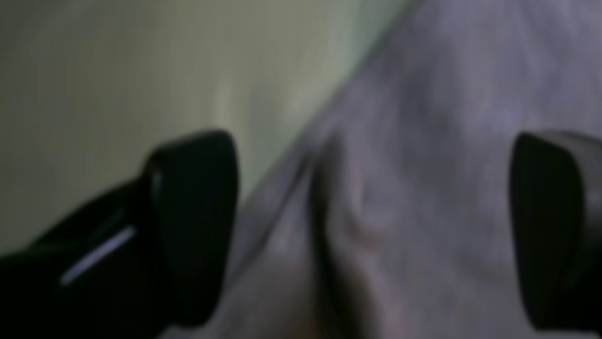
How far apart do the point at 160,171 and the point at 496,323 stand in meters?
0.148

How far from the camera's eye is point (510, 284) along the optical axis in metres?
0.176

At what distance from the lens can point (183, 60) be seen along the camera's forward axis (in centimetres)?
18.3

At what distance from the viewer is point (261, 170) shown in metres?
0.178

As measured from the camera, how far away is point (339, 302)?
172 millimetres

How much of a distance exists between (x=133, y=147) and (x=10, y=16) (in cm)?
6.1

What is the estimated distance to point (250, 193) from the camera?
176mm

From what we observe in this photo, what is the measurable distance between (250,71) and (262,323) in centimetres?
9.3

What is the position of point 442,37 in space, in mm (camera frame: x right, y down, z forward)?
(59, -55, 190)

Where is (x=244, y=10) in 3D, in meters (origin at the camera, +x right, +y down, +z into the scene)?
(-0.020, -0.060, 0.187)

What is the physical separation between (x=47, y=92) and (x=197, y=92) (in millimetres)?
49

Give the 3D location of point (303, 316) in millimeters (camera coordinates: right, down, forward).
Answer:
(1, 53, 171)

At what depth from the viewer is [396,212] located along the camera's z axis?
178 millimetres

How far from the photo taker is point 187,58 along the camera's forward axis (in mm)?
183

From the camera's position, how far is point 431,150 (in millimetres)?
183

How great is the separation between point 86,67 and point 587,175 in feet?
0.549

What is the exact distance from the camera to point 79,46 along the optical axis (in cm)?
18.2

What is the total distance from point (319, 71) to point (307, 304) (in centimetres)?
8.9
